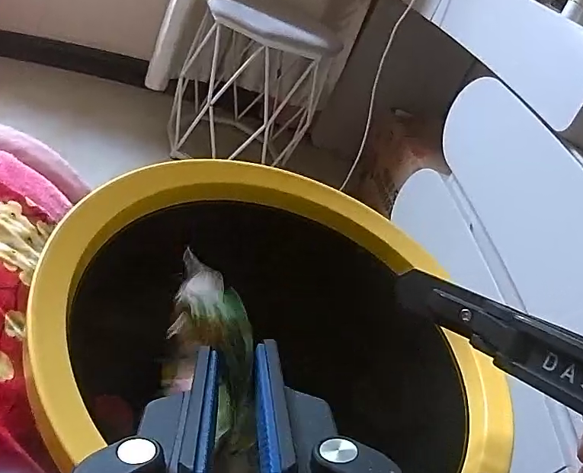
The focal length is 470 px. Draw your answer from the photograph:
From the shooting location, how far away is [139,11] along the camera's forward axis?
123.6 cm

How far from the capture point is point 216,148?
1232 mm

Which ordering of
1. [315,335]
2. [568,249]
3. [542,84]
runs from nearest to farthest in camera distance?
[315,335], [568,249], [542,84]

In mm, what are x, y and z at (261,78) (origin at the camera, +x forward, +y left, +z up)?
(1143, 69, 402)

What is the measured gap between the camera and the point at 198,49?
1.037 m

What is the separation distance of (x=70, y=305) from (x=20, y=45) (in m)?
1.453

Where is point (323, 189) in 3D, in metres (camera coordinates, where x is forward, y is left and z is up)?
(0.333, -0.023, 0.034)

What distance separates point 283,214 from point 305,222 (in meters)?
0.017

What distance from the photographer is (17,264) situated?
0.208m

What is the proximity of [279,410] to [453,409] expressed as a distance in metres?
0.215

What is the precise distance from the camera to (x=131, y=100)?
132.7 centimetres

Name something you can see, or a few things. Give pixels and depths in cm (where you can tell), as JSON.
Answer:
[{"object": "white dresser", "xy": [535, 131], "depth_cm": 56.0}, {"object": "white wire stool", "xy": [253, 71]}]

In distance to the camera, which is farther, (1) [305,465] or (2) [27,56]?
(2) [27,56]

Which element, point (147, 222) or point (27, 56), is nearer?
point (147, 222)

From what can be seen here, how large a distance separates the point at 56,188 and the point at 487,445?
312 millimetres

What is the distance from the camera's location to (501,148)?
0.624m

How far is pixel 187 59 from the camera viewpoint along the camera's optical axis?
3.571 feet

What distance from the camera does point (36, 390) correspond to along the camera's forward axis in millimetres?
142
